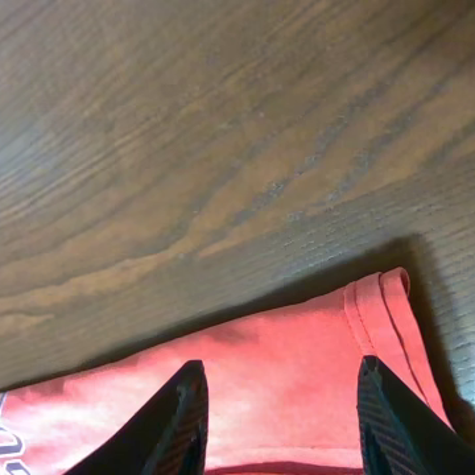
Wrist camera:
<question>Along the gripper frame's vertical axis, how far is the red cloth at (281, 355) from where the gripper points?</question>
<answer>8.0 centimetres down</answer>
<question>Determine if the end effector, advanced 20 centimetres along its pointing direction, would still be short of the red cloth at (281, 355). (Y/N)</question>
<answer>N</answer>
